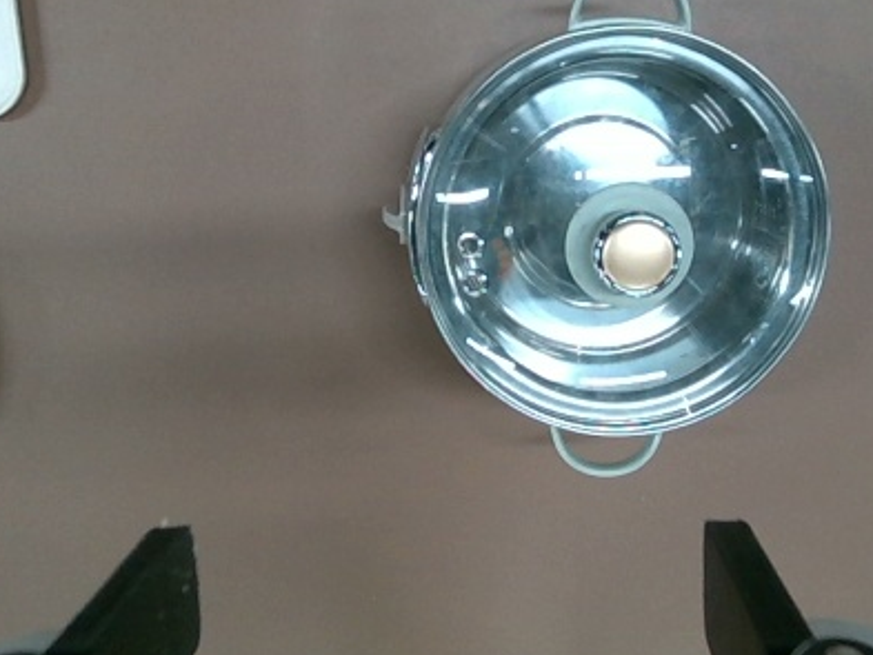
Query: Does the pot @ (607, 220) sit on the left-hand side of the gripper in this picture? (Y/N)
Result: N
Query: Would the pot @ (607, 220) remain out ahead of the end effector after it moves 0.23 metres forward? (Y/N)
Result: Y
